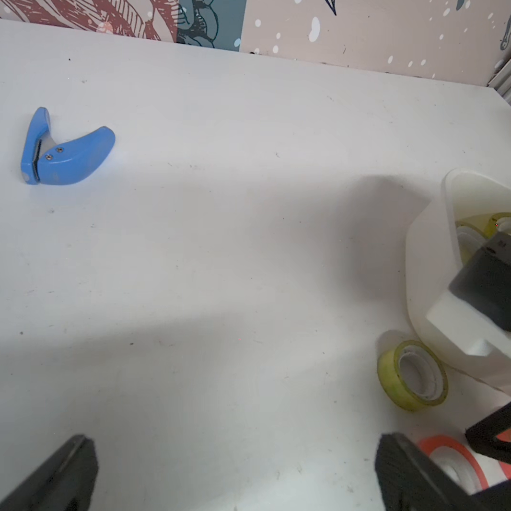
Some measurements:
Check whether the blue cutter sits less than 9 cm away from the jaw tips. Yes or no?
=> No
